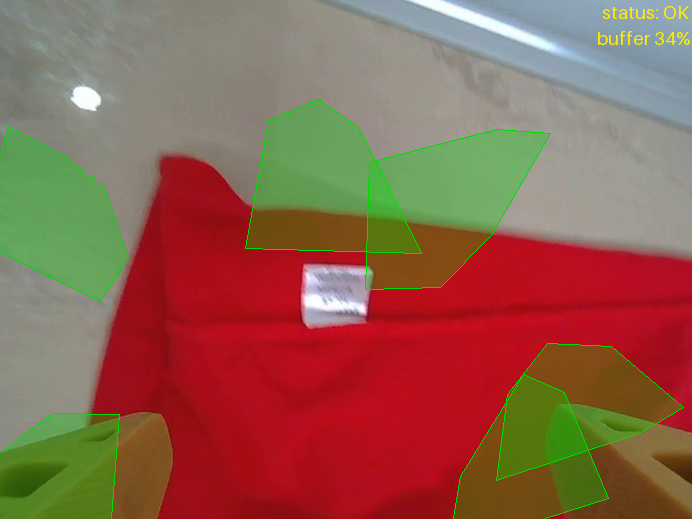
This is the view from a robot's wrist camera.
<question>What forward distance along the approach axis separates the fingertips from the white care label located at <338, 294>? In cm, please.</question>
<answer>11.7</answer>
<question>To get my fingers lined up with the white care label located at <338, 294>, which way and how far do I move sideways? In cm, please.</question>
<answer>left by 0.7</answer>
